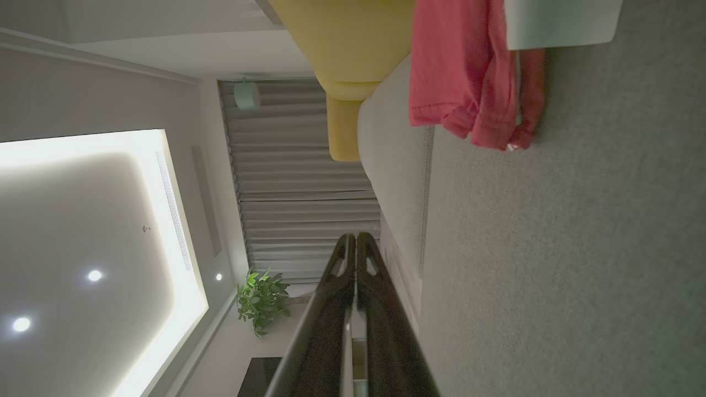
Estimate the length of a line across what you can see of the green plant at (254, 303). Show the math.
Actual size ~ 74.6 cm
Opposite edges: (238, 317), (282, 281)
Apparent size = sqrt((282 - 238)**2 + (317 - 281)**2) = 57 px
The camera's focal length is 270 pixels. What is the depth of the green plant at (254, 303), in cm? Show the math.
Distance from the camera = focal length * actual size / apparent size = 270 * 74.6 / 57 = 353.4 cm
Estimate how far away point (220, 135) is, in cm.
345.9
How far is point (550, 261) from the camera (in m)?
0.15
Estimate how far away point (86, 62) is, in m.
1.78
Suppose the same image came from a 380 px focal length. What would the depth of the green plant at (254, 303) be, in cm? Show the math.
Distance from the camera = focal length * actual size / apparent size = 380 * 74.6 / 57 = 497.3 cm
